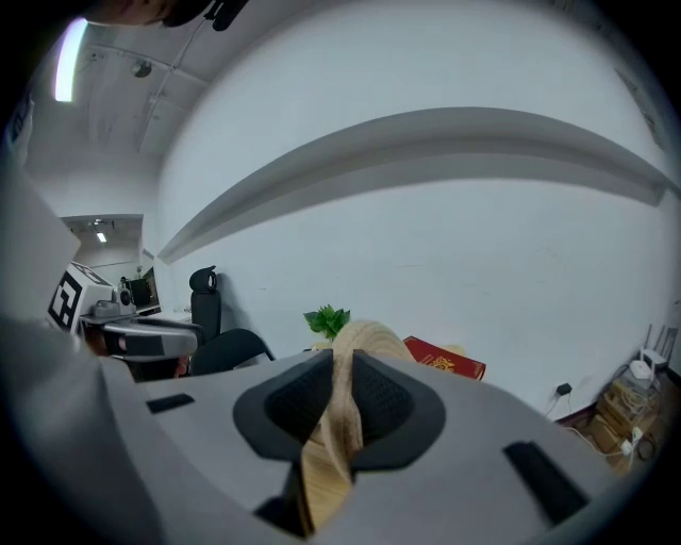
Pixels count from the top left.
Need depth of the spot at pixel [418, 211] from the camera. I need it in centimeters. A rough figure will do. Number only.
50

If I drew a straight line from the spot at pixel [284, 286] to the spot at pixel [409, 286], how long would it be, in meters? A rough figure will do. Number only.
0.56

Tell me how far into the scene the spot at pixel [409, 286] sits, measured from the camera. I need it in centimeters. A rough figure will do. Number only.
54

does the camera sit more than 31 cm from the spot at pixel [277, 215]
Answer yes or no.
Yes

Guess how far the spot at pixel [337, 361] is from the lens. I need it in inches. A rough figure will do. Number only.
4

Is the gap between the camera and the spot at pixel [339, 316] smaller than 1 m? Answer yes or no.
Yes

